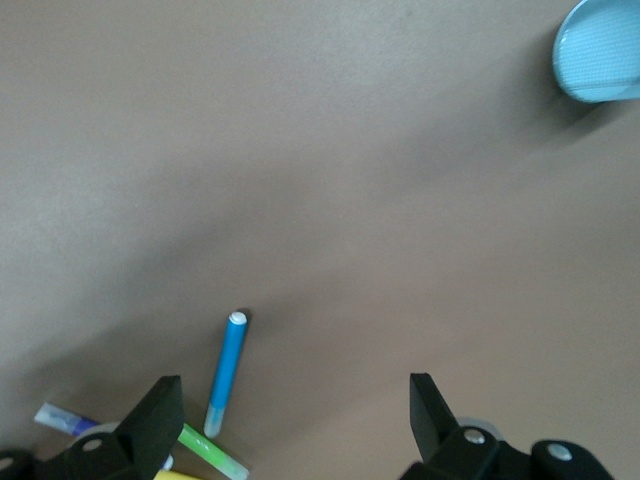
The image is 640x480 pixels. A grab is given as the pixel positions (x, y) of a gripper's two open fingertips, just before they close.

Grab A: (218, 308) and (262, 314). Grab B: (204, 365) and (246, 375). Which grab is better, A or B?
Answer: B

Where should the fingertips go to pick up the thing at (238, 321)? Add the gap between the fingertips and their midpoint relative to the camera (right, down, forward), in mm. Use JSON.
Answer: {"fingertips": [[204, 370], [245, 378]], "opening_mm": 38, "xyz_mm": [-91, 125, 361]}

